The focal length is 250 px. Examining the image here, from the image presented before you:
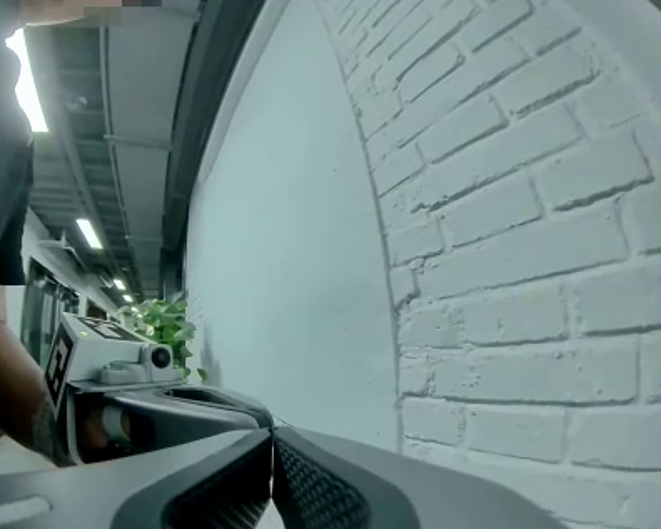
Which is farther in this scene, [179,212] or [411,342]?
[179,212]

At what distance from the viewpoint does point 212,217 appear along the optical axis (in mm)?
1472

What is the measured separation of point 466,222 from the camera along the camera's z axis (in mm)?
319

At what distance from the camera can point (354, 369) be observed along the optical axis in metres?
0.421

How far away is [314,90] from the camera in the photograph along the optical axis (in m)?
0.660

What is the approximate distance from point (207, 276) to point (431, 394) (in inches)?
57.55

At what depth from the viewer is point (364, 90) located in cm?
49.7

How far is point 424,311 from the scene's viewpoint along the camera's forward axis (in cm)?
34.5

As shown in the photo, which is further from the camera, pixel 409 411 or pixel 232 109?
pixel 232 109

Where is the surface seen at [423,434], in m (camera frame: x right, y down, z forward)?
(0.138, 0.228, 0.300)

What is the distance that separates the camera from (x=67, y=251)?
108.82 inches

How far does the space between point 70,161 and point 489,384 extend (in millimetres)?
3315

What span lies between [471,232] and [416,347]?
16.9 cm

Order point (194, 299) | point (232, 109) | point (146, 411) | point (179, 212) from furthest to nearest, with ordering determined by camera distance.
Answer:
point (179, 212) > point (194, 299) > point (232, 109) > point (146, 411)

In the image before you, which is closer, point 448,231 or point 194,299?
point 448,231

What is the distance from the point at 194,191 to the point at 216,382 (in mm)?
1954

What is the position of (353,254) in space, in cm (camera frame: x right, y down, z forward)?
(4.2, -1.9, 47.3)

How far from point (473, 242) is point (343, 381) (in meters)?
0.316

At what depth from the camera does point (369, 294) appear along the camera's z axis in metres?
0.427

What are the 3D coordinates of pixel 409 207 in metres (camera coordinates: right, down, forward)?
(0.121, -0.087, 0.391)

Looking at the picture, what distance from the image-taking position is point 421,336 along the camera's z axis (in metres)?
0.341

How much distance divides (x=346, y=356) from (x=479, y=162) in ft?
1.201

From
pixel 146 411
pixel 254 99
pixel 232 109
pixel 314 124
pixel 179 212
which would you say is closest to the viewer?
pixel 146 411
